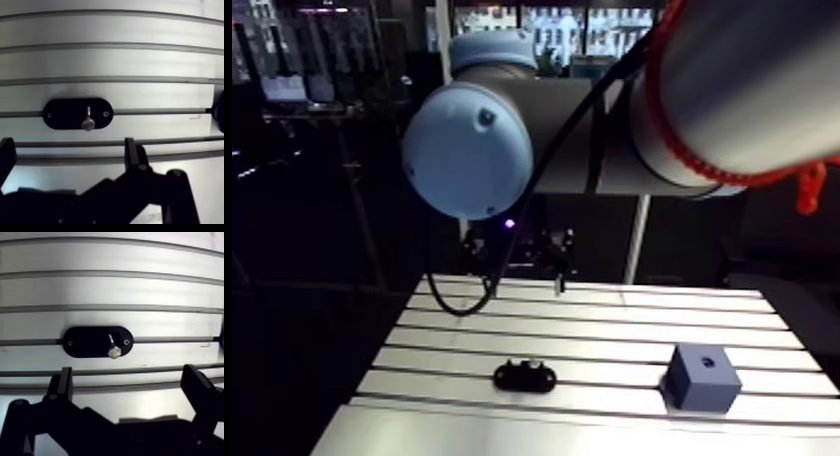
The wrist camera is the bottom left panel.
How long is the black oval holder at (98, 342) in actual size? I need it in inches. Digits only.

4.2

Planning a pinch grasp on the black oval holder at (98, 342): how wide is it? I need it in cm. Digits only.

4.5

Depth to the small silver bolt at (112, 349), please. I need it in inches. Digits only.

11.5

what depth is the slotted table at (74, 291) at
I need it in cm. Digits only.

31.9

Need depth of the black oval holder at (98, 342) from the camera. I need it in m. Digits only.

0.329

